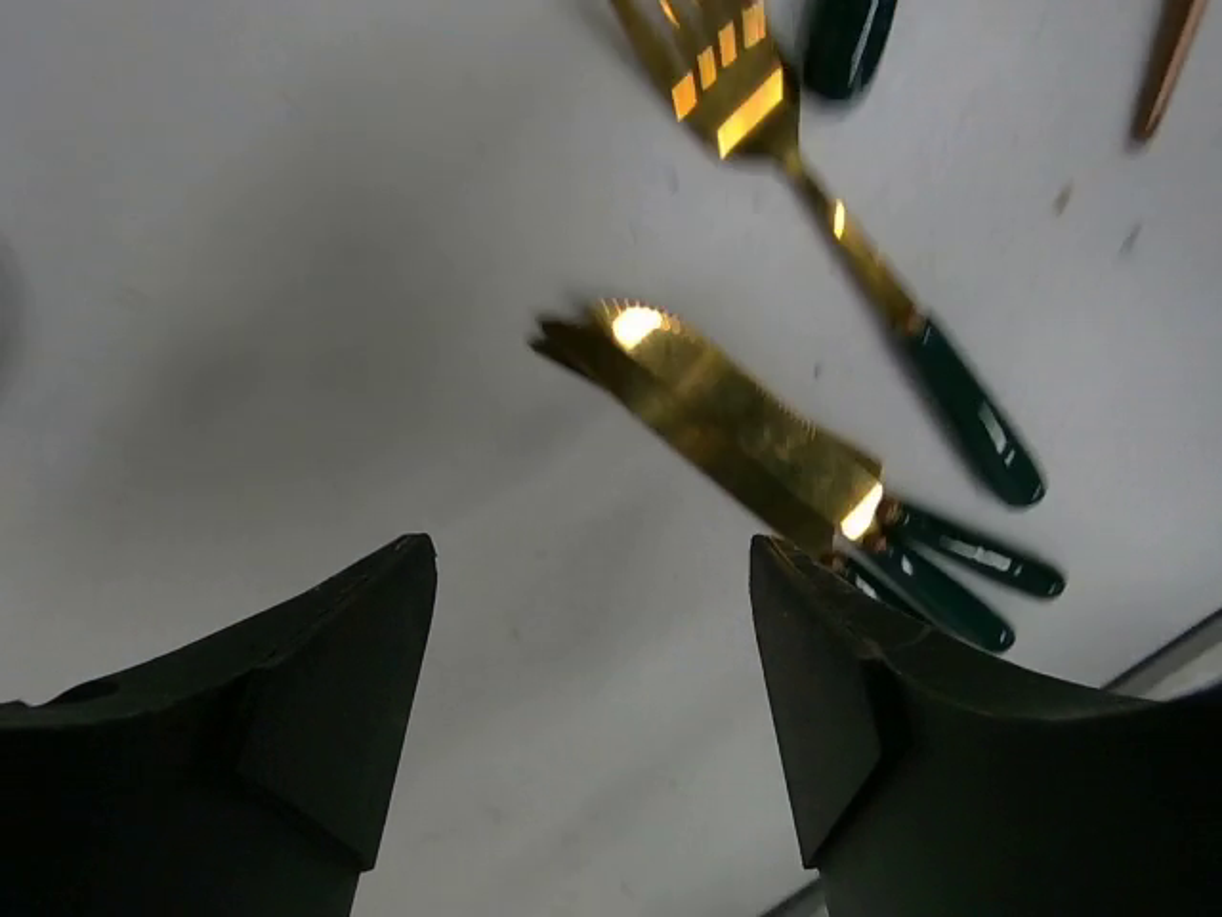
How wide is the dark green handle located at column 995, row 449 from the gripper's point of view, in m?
0.012 meters
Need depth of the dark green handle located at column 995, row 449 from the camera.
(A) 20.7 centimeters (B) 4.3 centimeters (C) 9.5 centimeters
A
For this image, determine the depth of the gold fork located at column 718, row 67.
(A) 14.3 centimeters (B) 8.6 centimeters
A
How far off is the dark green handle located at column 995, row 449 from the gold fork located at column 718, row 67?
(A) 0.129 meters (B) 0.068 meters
A
